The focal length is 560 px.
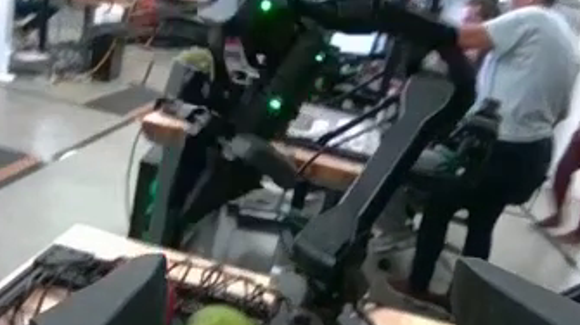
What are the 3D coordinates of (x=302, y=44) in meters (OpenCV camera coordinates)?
(0.010, -0.107, 0.513)

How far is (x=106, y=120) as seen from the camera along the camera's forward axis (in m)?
4.552

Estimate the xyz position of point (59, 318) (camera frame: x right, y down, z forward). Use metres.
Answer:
(-0.031, 0.021, 0.074)

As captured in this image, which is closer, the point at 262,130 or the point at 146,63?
the point at 262,130

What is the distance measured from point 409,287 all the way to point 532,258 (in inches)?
51.17

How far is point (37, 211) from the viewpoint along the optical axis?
2.801 metres

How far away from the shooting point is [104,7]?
18.370 ft

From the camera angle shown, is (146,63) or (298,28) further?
(146,63)

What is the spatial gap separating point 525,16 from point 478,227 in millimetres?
960

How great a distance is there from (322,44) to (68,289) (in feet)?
1.472

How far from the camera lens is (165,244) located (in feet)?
6.718

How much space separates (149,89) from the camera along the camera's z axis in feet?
19.443

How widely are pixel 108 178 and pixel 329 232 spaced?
9.863ft

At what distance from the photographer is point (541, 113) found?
2.346 metres

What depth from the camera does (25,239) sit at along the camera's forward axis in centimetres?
250.9

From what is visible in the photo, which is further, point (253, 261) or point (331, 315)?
point (253, 261)

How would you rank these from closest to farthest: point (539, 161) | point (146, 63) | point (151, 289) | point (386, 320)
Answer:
1. point (151, 289)
2. point (386, 320)
3. point (539, 161)
4. point (146, 63)

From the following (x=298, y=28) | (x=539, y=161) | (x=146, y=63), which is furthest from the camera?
(x=146, y=63)

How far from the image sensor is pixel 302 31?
1.684ft

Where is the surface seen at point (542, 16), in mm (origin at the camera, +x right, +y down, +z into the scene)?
(989, -572, 2250)

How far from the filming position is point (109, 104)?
16.550 feet

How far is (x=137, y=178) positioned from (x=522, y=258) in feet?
7.942

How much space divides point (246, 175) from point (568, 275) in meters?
3.354
